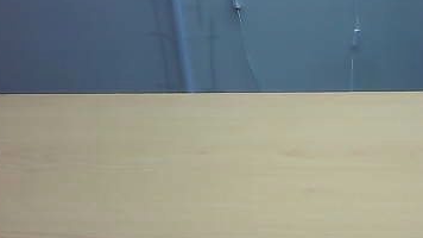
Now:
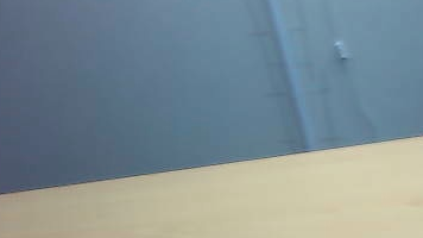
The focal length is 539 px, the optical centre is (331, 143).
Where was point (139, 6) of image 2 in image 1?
out of view
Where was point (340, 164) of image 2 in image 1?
[222, 109]
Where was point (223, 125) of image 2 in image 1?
[96, 59]
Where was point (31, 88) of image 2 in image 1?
out of view
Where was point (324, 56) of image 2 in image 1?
[217, 2]
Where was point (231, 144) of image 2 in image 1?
[102, 81]
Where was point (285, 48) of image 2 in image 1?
out of view
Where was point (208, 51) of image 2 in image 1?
out of view
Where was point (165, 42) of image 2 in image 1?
out of view
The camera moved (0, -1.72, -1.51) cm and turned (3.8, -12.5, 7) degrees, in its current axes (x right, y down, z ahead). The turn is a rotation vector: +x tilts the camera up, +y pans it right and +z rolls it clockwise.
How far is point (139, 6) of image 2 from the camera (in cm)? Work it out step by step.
In image 1: out of view, so can't triangulate
Estimated depth ≈ 199.2 cm
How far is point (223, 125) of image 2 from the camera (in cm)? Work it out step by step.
In image 1: (96, 59)
Lens distortion: small
Without the rotation = (96, 59) rotated by (-3.8, 12.5, -7) degrees = (221, 120)
Disparity in y = 120 - 125 = -5 px, too small to triangulate
Estimated depth ≈ 216.3 cm
